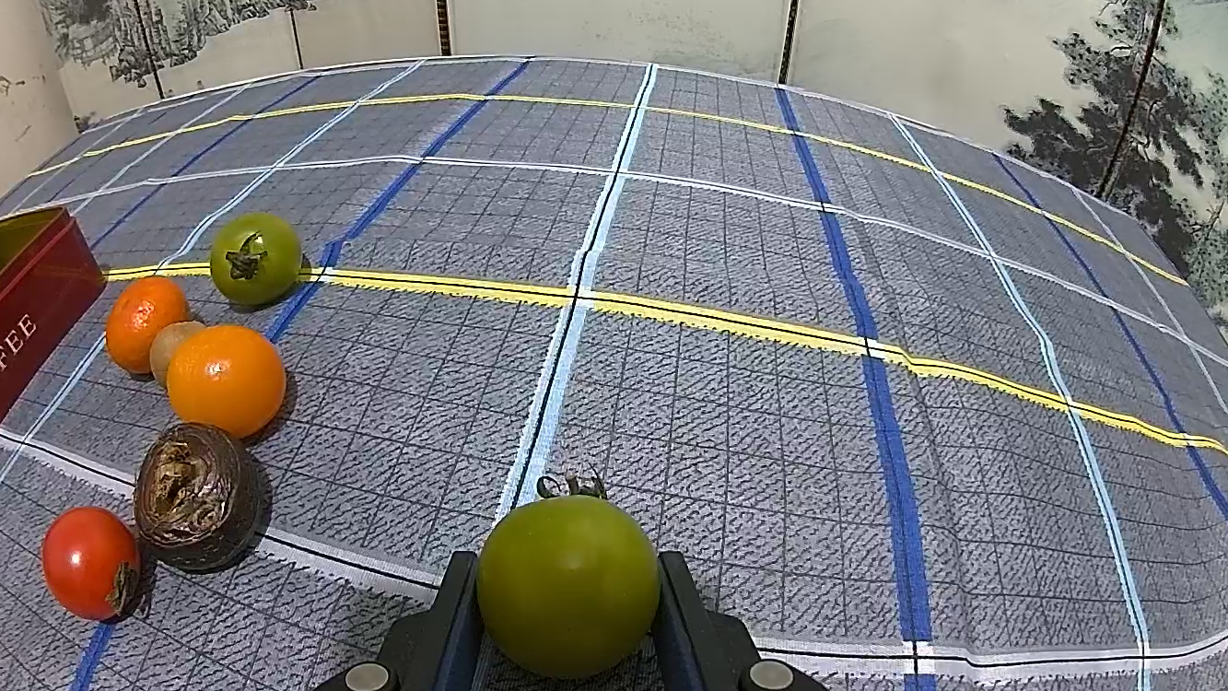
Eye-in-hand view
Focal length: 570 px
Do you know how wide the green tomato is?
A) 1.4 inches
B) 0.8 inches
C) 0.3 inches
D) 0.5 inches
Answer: A
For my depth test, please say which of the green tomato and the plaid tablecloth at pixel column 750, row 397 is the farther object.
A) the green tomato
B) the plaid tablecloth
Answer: B
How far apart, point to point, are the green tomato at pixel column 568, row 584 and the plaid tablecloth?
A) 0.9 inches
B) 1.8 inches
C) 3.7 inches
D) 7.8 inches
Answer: C
